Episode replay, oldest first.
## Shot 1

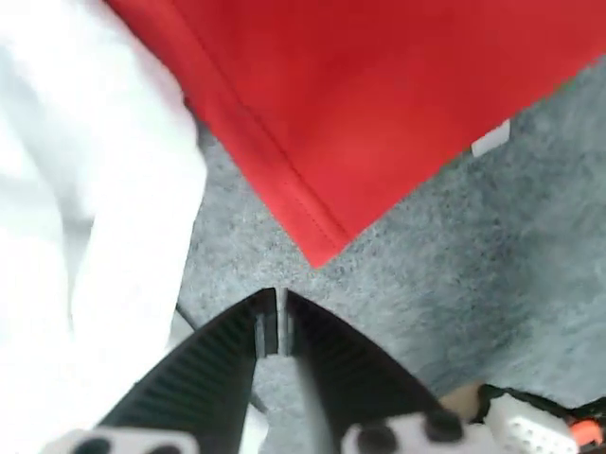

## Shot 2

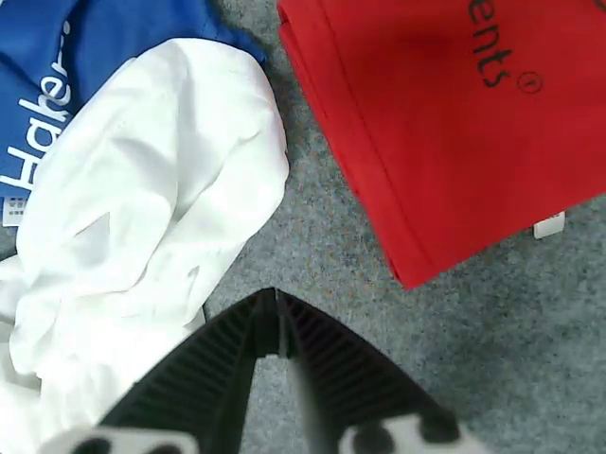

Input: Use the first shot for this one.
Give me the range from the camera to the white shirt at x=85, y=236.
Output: Approximately 15.1 cm
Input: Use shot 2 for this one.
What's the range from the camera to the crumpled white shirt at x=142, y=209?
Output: Approximately 18.0 cm
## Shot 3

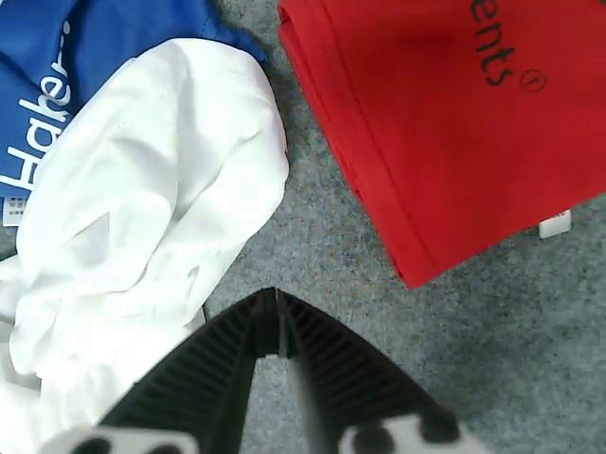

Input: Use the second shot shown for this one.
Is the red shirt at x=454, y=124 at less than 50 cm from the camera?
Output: Yes
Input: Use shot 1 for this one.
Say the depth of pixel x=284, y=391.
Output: Approximately 22.7 cm
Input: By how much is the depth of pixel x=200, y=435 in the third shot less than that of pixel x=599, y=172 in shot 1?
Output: 10.5 cm
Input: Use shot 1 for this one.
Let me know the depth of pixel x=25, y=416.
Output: Approximately 17.2 cm
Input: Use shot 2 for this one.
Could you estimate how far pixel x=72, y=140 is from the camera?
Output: Approximately 18.1 cm
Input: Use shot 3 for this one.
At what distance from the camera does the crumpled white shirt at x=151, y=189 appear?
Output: Approximately 17.9 cm
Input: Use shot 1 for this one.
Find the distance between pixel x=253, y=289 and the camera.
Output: Approximately 19.7 cm
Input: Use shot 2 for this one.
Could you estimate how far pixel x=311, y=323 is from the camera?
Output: Approximately 11.4 cm
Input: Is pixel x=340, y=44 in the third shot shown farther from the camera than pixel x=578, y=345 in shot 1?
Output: No
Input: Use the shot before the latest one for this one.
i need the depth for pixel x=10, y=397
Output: Approximately 21.5 cm
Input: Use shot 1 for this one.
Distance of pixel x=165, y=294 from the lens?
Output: Approximately 16.8 cm
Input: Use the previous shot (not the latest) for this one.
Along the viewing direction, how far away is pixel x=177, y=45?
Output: Approximately 18.9 cm
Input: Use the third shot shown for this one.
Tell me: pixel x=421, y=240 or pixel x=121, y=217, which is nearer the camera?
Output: Pixel x=121, y=217
